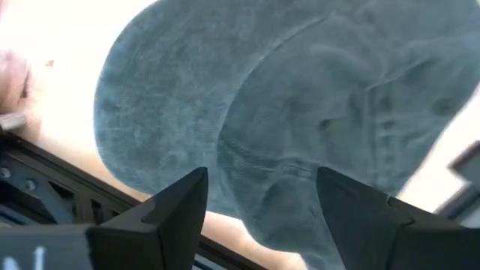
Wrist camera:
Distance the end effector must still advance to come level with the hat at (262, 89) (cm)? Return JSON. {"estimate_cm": 6.0}
